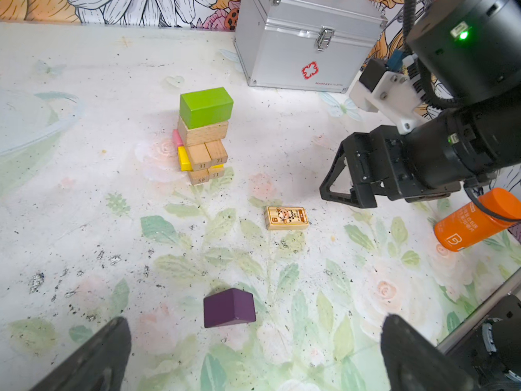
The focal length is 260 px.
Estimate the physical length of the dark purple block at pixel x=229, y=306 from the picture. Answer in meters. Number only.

0.056

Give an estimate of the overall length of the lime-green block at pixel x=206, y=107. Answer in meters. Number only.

0.067

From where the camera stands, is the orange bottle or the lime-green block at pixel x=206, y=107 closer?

lime-green block

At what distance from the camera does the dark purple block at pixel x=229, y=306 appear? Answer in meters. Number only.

0.272

